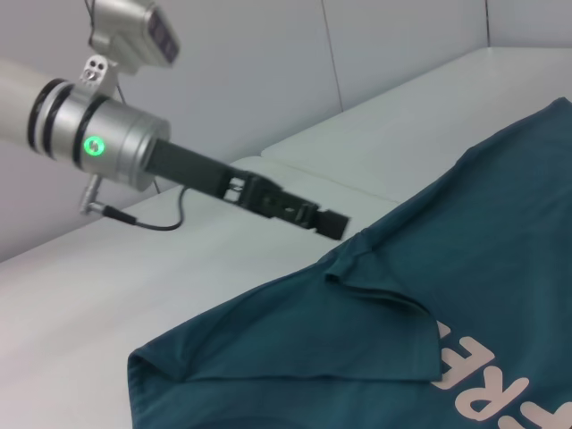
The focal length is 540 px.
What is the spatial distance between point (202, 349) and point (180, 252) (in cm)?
21.5

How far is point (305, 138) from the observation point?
948mm

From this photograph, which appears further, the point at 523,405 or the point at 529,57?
the point at 529,57

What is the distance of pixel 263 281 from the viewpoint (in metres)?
0.571

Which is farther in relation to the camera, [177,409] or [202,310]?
[202,310]

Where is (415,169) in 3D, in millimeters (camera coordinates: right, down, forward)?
(166, -63, 725)

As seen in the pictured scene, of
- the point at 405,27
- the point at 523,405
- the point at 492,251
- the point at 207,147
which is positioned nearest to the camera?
the point at 523,405

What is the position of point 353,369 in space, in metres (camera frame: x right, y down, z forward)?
(0.048, 0.119, 0.421)

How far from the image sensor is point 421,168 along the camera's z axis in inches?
28.48

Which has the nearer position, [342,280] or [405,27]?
[342,280]

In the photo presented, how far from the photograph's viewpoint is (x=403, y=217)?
0.598m

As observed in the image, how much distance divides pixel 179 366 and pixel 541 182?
1.417 ft

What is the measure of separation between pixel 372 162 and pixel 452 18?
0.519 metres

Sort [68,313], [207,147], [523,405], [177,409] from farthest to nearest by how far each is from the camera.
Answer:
[207,147] → [68,313] → [177,409] → [523,405]

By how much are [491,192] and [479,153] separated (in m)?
0.089

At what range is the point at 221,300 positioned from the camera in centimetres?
55.7

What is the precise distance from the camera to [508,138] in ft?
2.334

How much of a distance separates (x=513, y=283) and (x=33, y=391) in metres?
0.439

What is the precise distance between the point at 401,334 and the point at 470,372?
0.065 metres

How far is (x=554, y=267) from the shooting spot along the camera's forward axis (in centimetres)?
47.2

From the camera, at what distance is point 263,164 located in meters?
0.882

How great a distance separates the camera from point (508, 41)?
1.132m

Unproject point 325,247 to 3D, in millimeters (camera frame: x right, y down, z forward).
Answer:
(38, 35, 602)
